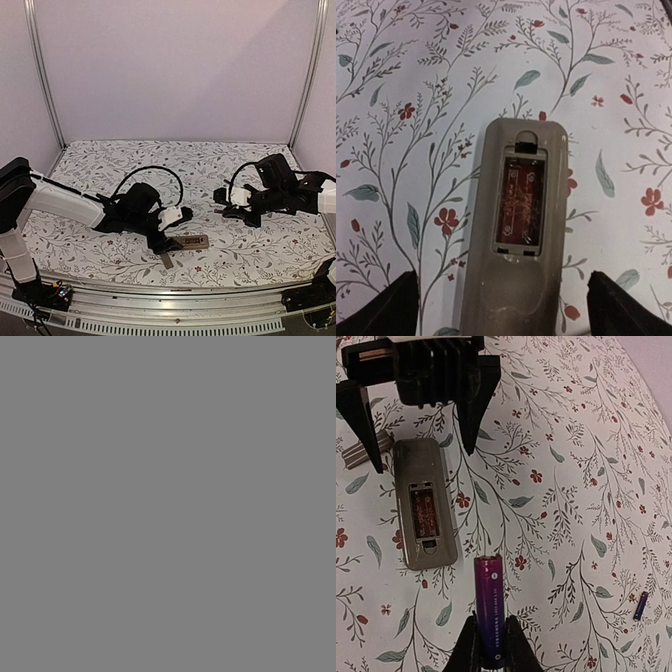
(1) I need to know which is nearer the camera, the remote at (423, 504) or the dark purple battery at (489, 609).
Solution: the dark purple battery
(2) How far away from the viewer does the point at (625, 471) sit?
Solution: Roughly 0.355 meters.
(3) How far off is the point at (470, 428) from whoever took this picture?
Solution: The depth is 0.194 meters.
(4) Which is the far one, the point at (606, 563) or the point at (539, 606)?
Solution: The farther one is the point at (606, 563).
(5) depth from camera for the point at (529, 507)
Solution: Estimated at 0.270 meters.
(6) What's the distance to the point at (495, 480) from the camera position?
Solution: 0.265 meters, roughly.
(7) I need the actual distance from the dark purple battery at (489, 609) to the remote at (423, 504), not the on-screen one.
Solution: Around 0.147 meters, point to point.
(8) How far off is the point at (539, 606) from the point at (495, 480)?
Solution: They're about 0.146 meters apart.
